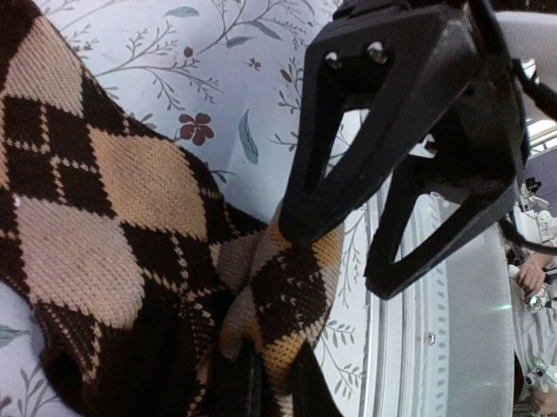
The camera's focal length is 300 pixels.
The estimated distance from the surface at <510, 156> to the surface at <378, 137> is 7.0 cm.
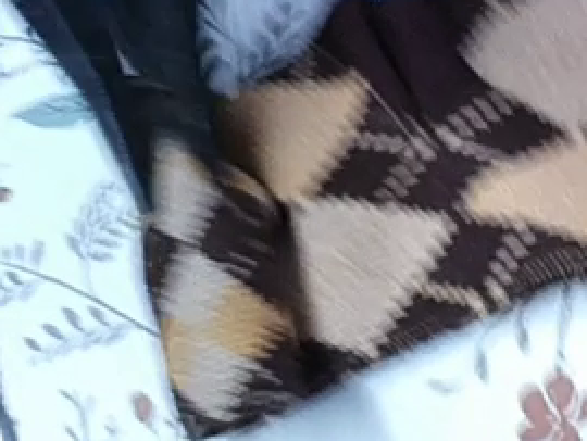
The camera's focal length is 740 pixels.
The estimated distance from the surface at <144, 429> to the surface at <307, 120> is 8.4 cm.
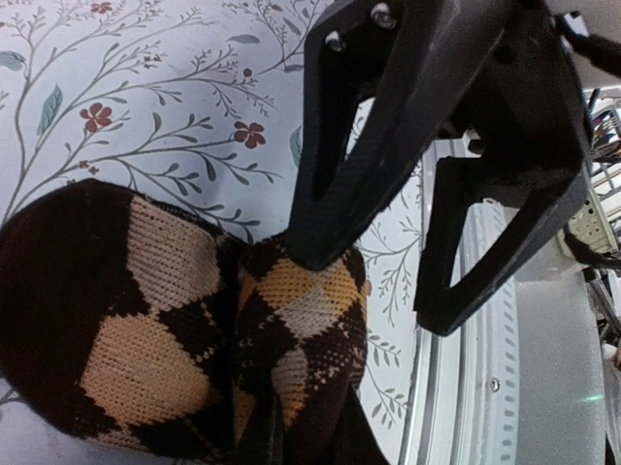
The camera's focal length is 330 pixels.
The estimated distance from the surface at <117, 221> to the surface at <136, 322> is 2.8 cm.
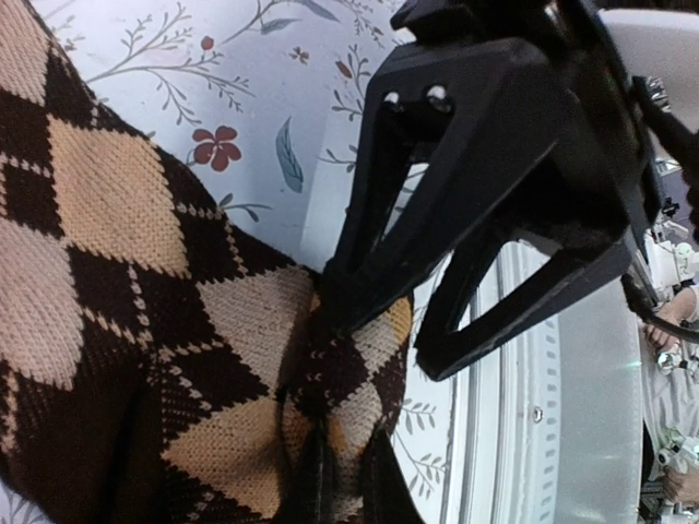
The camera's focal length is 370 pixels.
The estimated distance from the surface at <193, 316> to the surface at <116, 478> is 4.5 cm.
